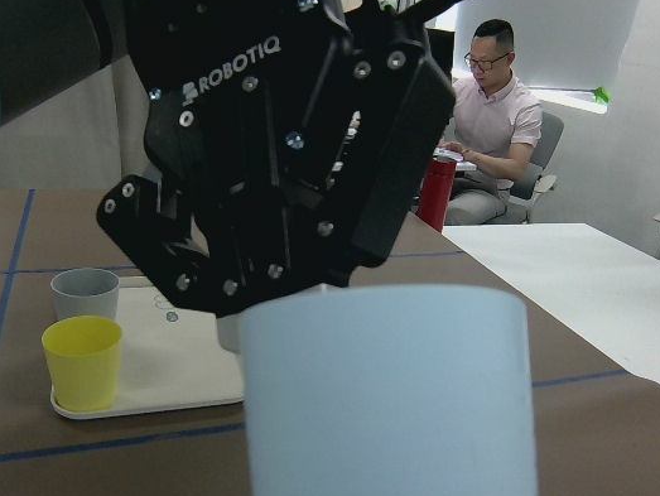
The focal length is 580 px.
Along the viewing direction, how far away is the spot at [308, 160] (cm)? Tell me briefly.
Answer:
The depth of the spot at [308, 160] is 19.7 centimetres.
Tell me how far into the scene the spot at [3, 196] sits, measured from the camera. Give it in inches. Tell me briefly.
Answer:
The depth of the spot at [3, 196] is 45.0 inches.
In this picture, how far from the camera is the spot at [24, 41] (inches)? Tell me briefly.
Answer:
The estimated depth of the spot at [24, 41] from the camera is 8.5 inches.
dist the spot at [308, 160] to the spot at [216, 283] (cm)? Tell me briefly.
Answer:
A string stretched from the spot at [308, 160] to the spot at [216, 283] would measure 5.7 centimetres.
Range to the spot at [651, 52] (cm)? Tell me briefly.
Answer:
The z-distance from the camera to the spot at [651, 52] is 285.8 centimetres.
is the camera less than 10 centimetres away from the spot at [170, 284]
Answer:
no
